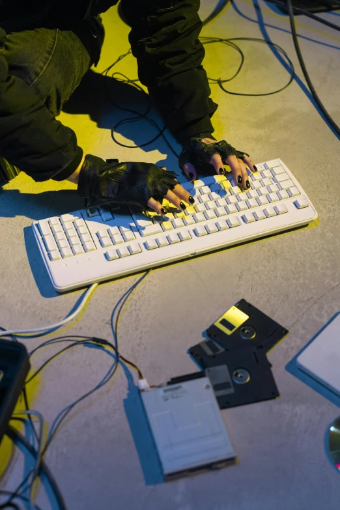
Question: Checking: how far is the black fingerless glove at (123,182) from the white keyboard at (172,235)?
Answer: 0.125 metres

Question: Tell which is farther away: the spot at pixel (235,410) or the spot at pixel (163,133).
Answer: the spot at pixel (163,133)

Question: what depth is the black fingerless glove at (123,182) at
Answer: 1.156 metres

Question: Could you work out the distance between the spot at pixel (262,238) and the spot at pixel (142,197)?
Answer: 0.206 metres

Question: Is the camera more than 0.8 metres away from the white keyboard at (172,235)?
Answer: yep

